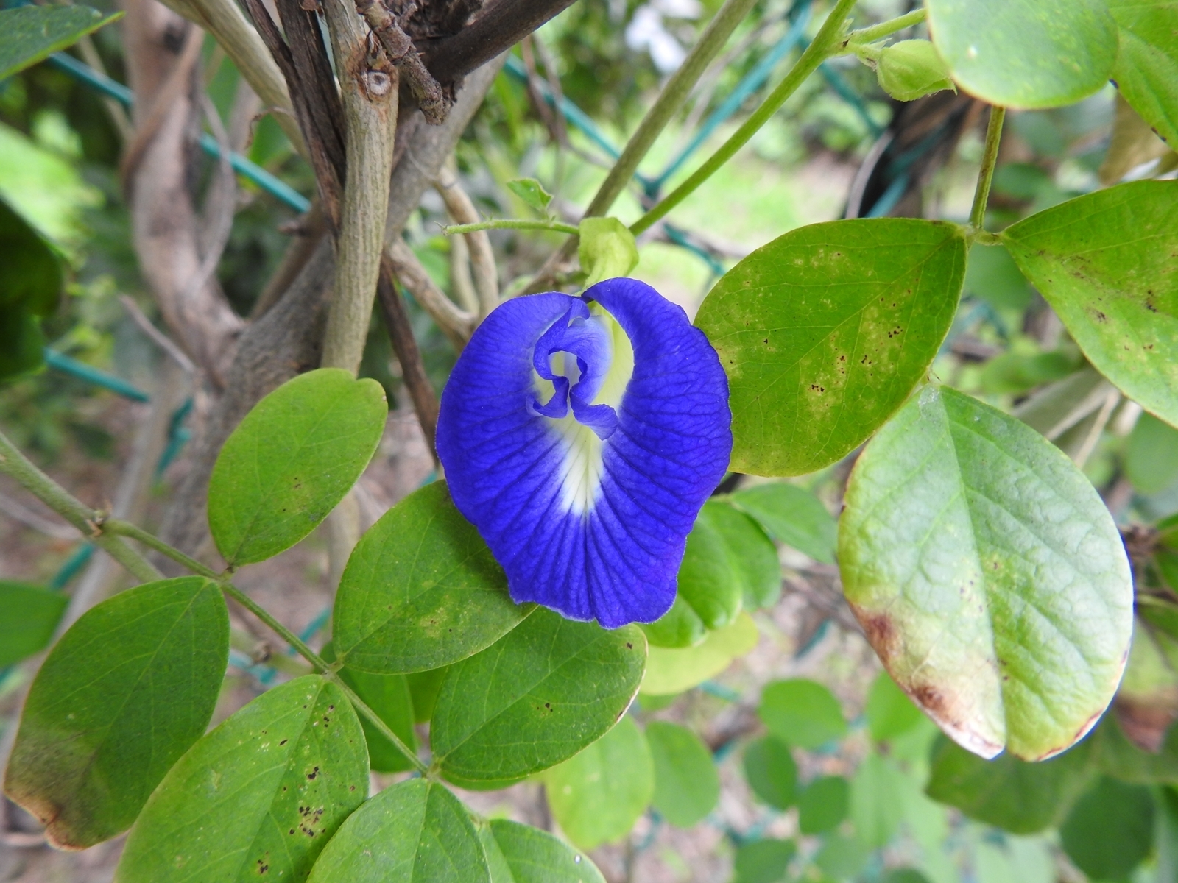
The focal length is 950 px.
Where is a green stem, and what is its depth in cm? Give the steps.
Position in the image: (322, 670)
Edges: (223, 578), (425, 767)
Size in the image = √((425 − 223)² + (767 − 578)²) = 277 px
Physical size ≈ 3.7 cm
Distance = focal length × physical size ÷ size in the image = 950 × 3.7 ÷ 277 = 12.7 cm
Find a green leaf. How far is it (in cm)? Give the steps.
Position in the image: (987, 575)
Edges: (910, 402), (1065, 747)
Size in the image = √((1065 − 910)² + (747 − 402)²) = 378 px
Physical size ≈ 4.5 cm
Distance = focal length × physical size ÷ size in the image = 950 × 4.5 ÷ 378 = 11.3 cm
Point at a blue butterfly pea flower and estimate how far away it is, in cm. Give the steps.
Position in the image: (586, 445)
Edges: (586, 292), (588, 617)
Size in the image = √((588 − 586)² + (617 − 292)²) = 325 px
Physical size ≈ 3.9 cm
Distance = focal length × physical size ÷ size in the image = 950 × 3.9 ÷ 325 = 11.4 cm
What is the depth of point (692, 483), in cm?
11.2
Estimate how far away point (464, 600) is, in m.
0.120
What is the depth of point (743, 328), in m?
0.117
